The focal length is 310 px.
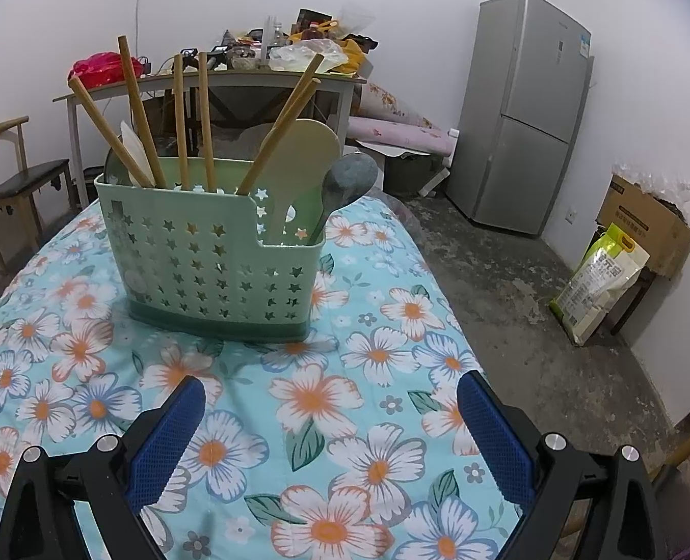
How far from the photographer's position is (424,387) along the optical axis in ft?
0.799

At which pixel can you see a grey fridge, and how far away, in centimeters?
(526, 107), 141.4 centimeters

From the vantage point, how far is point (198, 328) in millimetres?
252

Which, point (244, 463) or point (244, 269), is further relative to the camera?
point (244, 269)

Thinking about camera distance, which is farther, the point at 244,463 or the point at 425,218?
the point at 425,218

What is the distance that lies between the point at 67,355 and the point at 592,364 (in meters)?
1.579

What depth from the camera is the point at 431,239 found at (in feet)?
5.269

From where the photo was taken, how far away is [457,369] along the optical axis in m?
0.264

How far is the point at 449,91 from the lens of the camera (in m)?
1.879

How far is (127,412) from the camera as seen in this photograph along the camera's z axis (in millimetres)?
172

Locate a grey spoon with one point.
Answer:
(348, 181)

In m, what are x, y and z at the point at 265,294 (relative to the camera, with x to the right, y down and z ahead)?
(-0.061, 0.011, 0.236)

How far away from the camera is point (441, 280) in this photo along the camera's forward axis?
1308 mm

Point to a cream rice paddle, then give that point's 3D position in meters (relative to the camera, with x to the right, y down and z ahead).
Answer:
[303,158], at (-0.028, -0.086, 0.210)

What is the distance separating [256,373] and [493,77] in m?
2.098

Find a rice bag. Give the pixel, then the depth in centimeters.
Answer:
(597,280), 100.2 centimeters

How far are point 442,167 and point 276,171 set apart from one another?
6.734ft

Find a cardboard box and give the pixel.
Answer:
(648, 220)

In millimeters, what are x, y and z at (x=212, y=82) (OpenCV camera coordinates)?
(-408, -633, 786)

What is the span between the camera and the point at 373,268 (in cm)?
35.5

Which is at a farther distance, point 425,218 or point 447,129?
point 447,129

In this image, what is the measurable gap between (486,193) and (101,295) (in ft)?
6.422
